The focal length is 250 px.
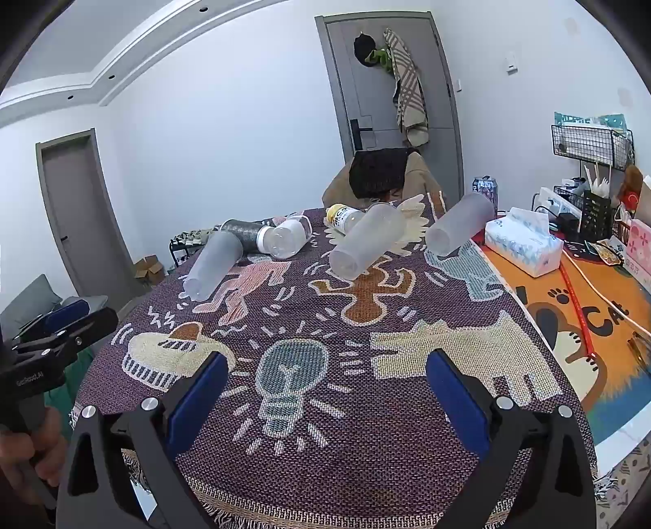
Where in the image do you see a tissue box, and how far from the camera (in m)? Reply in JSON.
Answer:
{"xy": [526, 242], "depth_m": 0.309}

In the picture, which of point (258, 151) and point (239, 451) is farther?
point (258, 151)

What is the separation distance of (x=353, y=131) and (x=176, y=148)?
5.020ft

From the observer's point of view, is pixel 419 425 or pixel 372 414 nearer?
pixel 419 425

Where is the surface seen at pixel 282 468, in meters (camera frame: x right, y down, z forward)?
(-0.035, 0.162, 0.149)

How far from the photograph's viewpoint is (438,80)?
4.419ft

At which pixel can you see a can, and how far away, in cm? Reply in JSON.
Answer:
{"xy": [485, 189], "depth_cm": 46.8}

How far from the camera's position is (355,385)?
218mm

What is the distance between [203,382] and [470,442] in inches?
3.87

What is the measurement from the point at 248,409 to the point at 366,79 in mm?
1966

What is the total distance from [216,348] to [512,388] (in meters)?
0.346

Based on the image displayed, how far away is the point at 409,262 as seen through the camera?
0.414 meters

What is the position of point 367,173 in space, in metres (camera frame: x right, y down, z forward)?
(0.191, -0.420, 1.090)

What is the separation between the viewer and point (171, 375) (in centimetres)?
25.8

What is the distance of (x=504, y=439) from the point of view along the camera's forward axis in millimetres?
43

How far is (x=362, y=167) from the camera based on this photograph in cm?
110.4

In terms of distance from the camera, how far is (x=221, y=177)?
1895 millimetres

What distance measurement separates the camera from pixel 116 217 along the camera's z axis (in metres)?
2.122

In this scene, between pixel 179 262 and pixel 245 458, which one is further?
pixel 179 262
